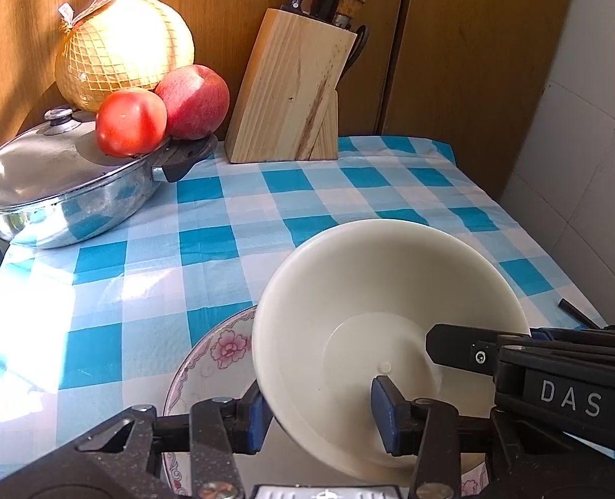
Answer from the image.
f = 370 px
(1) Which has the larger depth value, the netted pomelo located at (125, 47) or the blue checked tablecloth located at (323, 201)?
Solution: That would be the blue checked tablecloth.
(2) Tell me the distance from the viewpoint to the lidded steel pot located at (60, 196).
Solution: The camera is 10.6 inches from the lidded steel pot located at (60, 196).
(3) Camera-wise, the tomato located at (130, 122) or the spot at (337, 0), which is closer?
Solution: The tomato located at (130, 122).
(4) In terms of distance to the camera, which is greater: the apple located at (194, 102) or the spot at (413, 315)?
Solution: Farther: the apple located at (194, 102)
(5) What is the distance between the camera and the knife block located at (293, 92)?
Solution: About 18.1 inches from the camera.
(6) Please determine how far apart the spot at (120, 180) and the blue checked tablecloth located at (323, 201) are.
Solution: Roughly 9.3 inches.
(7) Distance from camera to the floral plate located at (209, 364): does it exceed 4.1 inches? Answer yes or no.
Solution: Yes.
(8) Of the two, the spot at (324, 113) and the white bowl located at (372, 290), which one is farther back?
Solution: The spot at (324, 113) is further.
